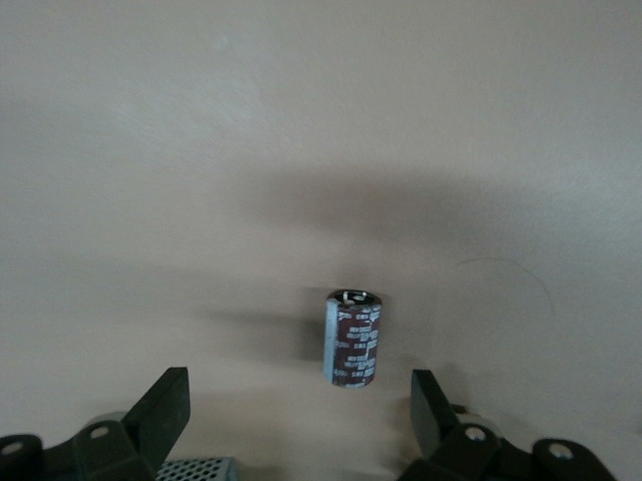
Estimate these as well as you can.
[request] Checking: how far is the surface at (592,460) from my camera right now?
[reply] ~9.4 cm
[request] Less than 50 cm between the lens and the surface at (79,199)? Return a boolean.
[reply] true
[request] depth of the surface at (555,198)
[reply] ~21.6 cm
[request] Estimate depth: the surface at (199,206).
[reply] ~21.9 cm
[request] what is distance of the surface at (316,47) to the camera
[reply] ~20.2 cm
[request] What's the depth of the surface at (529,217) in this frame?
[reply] ~21.9 cm
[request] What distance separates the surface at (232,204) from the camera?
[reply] ~21.8 cm
